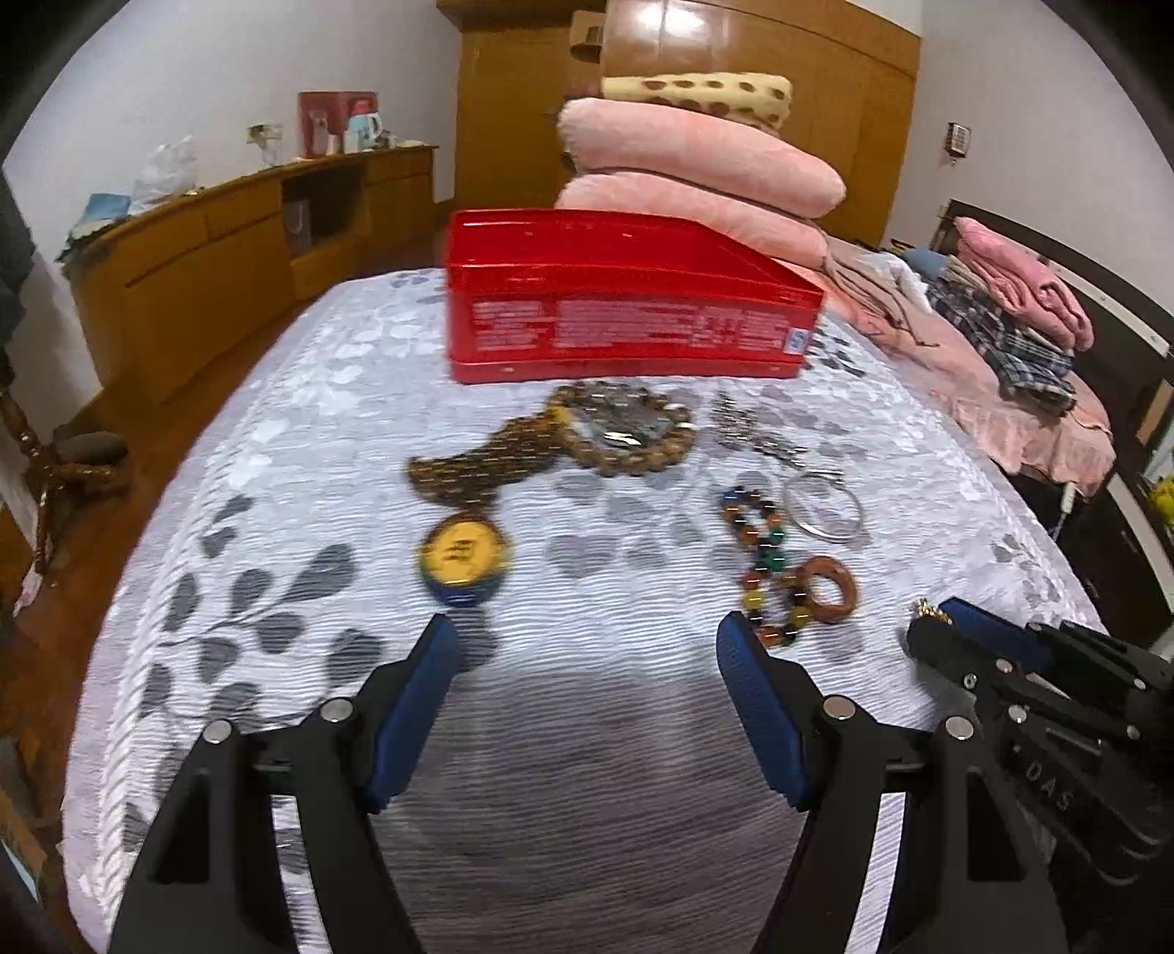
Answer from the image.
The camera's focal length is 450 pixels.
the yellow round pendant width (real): 3.1 centimetres
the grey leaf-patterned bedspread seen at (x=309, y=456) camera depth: 18.6 centimetres
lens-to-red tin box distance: 22.9 centimetres
